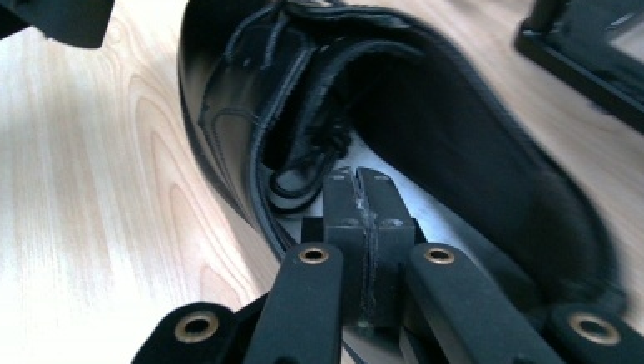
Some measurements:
Input: Depth order question: does the point at x=365, y=211 come after the point at x=518, y=62 going away from the camera?
Output: no
Input: Distance, the point at x=495, y=78 to the point at x=433, y=298? Give it in inches. Tell me briefly.
Output: Roughly 7.8 in in a straight line.
Input: How far is the point at x=495, y=78 from where the picture was taken? Give it in inches. Tell me briefly.
Output: 8.5 in from the camera.
Input: Compare the point at x=408, y=270 with the point at x=145, y=186: which one is closer to the camera? Tell me briefly.
Output: Looks like the point at x=408, y=270.
Input: Please report the distance between the lens and the point at x=433, y=298. Give it in inches. Answer in a sentence.
Output: It's 2.4 in away.
Input: What is the depth value of the point at x=30, y=113? Give it in inches. Tell me briefly.
Output: Roughly 11.0 in from the viewpoint.
Input: Measure the straight-line distance from the point at x=365, y=211 to the point at x=145, y=186. Give it in inches. Tell me briefly.
Output: 7.2 in or so.
